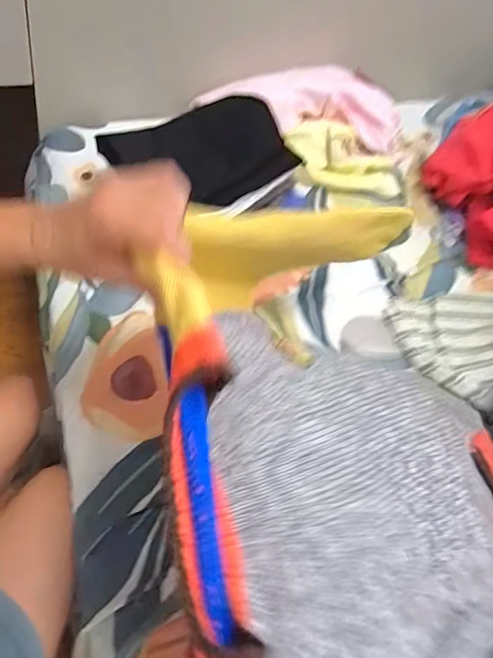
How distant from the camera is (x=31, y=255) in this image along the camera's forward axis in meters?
0.317

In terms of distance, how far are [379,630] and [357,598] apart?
19mm

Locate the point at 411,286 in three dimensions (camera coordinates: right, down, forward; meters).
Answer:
(0.216, -0.068, 0.798)

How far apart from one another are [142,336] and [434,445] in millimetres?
346

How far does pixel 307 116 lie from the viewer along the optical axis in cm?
85.3

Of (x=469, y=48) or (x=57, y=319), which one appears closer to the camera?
(x=57, y=319)

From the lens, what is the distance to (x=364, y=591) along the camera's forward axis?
31.6 centimetres

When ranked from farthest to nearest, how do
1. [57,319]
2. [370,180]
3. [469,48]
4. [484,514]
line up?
[469,48]
[370,180]
[57,319]
[484,514]

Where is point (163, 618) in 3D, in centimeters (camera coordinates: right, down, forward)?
(-9.4, 28.3, 48.8)

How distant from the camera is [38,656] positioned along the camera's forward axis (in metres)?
0.429

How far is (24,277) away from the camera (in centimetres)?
120.7

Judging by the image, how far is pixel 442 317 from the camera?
777 mm

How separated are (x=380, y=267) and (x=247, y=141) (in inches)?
11.12

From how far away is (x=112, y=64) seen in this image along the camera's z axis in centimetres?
72.2

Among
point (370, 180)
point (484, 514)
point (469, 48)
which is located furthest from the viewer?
point (469, 48)

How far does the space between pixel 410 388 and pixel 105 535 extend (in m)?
0.341

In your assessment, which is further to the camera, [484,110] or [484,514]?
[484,110]

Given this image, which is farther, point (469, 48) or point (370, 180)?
point (469, 48)

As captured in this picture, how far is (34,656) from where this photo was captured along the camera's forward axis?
42.6cm

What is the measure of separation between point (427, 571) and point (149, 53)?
2.426 ft

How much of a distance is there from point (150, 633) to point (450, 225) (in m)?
0.743

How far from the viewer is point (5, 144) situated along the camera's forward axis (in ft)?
2.628

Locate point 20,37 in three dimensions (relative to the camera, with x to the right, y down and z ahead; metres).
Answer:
(-0.360, -0.459, 0.668)
